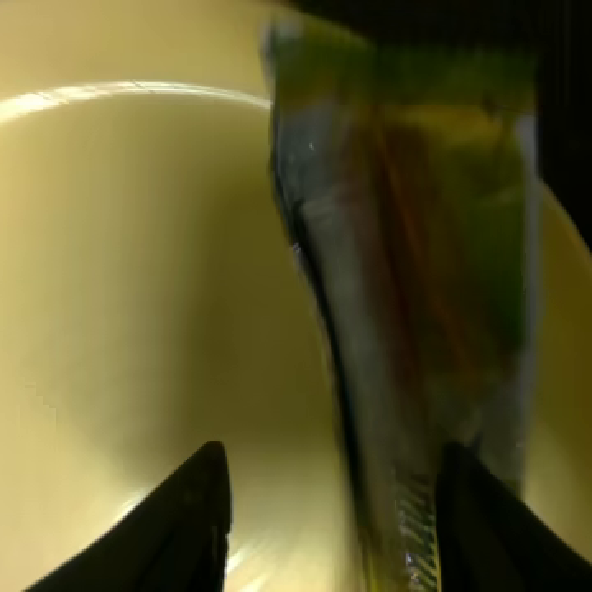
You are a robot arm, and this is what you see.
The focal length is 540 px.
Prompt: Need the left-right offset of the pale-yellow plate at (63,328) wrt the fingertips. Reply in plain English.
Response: Should be 0.058 meters left.

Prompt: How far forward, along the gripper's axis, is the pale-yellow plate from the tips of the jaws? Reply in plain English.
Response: Estimated 0.030 meters.

